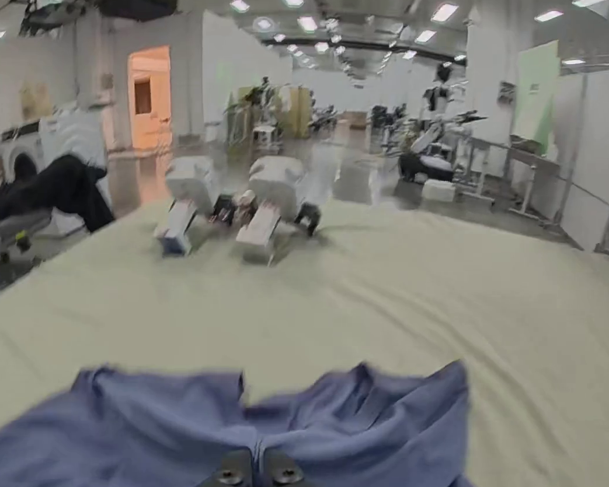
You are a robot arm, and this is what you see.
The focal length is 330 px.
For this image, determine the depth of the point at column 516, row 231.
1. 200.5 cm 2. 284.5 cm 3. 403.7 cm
2
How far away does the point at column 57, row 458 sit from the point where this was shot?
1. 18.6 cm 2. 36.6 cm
1
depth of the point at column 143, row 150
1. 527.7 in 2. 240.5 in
2
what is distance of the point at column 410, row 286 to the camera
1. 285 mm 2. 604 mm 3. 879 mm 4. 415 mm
2
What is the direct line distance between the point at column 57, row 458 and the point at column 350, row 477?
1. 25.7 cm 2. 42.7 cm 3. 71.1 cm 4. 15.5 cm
1
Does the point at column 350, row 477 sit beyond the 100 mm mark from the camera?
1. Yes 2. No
1
